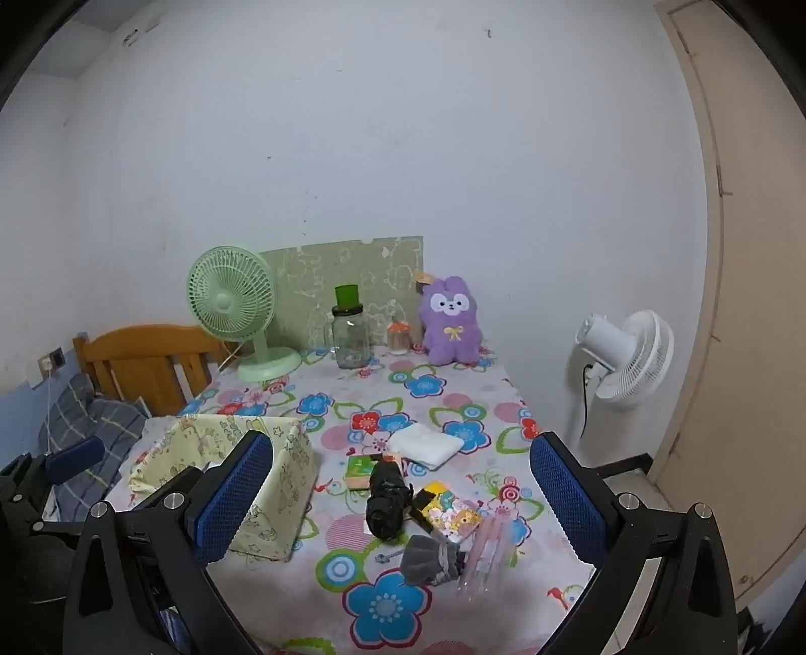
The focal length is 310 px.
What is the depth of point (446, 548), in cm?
24.3
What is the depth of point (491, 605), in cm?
20.5
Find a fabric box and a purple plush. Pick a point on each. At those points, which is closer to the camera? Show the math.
Fabric box: pixel (197, 440), depth: about 37.2 cm
Purple plush: pixel (449, 306), depth: about 70.5 cm
Depths: 37.2 < 70.5
Answer: fabric box
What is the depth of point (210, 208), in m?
0.690
